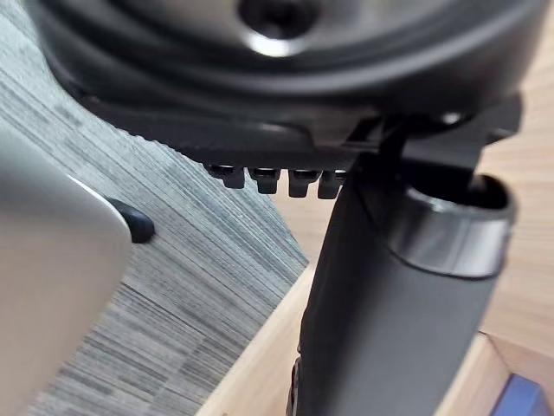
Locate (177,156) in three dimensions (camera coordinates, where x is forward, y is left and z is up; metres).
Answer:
(0.568, 0.243, 0.143)

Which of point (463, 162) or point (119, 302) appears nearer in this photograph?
point (463, 162)

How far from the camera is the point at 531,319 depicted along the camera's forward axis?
26.8 centimetres

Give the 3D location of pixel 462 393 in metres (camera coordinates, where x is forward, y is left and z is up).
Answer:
(0.342, -0.232, -0.228)

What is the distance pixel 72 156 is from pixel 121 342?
0.393m

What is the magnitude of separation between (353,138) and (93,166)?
0.603 metres

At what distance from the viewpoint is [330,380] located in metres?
0.058

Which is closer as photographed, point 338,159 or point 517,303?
point 338,159

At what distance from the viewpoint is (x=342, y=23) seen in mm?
35

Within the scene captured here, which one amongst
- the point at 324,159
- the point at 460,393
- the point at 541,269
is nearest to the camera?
the point at 324,159

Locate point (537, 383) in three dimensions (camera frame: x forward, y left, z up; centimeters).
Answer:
(33.9, -33.6, -21.8)

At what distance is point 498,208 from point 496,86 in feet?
0.065

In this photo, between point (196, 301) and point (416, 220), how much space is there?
655 millimetres

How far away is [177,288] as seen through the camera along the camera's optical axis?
1.961 ft

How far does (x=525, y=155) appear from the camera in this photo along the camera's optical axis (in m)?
0.183

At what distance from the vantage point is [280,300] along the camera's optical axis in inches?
28.62

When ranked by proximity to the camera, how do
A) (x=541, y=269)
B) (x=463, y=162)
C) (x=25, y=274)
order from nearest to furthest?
(x=463, y=162) → (x=25, y=274) → (x=541, y=269)

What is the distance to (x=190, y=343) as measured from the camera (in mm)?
625

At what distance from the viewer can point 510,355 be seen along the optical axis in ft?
1.100

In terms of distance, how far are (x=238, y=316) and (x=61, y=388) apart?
37.8cm

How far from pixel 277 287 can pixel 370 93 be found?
0.707 metres

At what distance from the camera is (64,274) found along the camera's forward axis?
11.7 cm

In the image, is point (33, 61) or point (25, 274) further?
point (33, 61)
